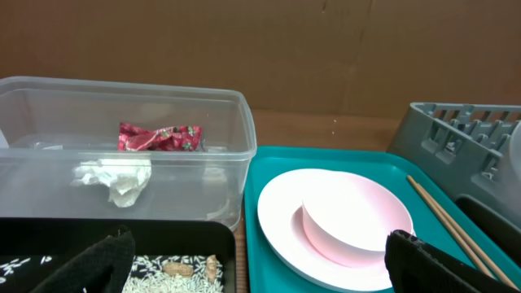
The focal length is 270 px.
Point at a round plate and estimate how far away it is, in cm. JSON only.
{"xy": [279, 207], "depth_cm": 32.5}
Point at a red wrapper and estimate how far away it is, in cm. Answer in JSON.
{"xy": [177, 138], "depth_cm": 37.2}
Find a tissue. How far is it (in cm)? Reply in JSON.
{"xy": [122, 174], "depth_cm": 24.4}
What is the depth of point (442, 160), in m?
0.411
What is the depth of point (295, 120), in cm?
60.0
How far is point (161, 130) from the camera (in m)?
0.379
